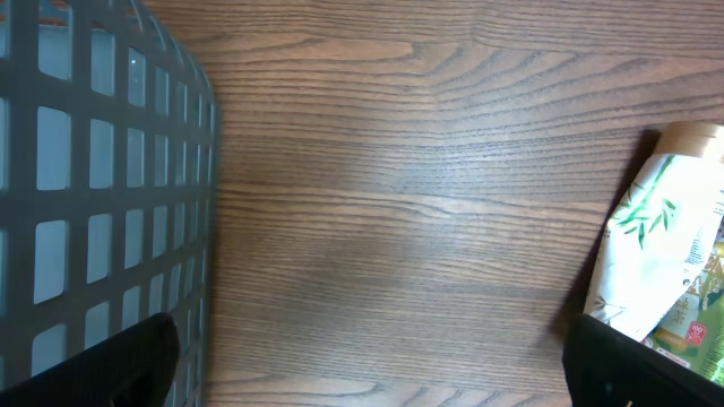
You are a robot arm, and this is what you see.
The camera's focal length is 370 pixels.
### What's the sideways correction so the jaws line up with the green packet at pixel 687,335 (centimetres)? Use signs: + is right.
24.0

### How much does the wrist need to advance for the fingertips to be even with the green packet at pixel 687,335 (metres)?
0.129

